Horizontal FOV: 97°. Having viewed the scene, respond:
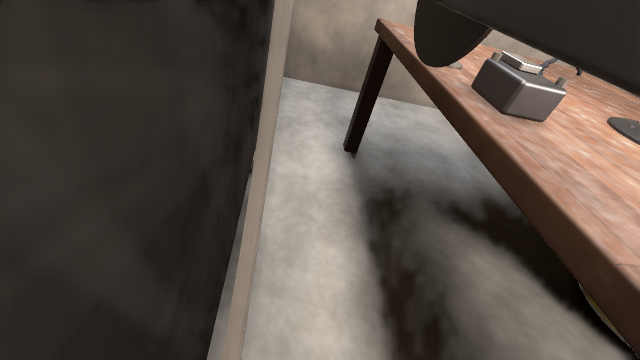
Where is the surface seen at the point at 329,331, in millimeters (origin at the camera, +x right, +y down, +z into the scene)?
(33, 523, 983)

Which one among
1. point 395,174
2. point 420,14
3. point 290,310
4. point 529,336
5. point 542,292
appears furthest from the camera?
point 395,174

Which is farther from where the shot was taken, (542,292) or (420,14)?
(542,292)

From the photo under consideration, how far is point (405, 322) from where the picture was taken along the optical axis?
3.515ft

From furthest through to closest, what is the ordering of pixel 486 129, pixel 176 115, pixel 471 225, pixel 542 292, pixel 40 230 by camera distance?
pixel 471 225
pixel 542 292
pixel 486 129
pixel 176 115
pixel 40 230

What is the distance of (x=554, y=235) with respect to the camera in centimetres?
43.6

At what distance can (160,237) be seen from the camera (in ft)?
0.98

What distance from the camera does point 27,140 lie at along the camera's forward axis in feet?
0.39

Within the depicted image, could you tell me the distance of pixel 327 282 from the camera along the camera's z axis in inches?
44.32

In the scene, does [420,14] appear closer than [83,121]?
No

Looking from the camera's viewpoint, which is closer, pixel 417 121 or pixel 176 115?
pixel 176 115

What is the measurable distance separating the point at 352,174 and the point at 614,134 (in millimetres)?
1119

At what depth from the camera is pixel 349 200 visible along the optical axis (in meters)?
1.53

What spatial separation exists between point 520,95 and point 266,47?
113.3 centimetres

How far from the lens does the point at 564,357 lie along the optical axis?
3.640ft

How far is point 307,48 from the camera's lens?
2508 mm

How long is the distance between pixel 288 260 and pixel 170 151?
94.2 cm

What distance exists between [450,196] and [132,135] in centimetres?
184.0

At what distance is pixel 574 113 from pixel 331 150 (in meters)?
1.22

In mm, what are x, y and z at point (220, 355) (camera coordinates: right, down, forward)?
(-299, 528, 857)

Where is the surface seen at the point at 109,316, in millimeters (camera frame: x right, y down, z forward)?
(-158, 102, 213)

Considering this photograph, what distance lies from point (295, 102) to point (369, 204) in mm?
1169

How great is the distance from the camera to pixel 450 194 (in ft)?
5.89
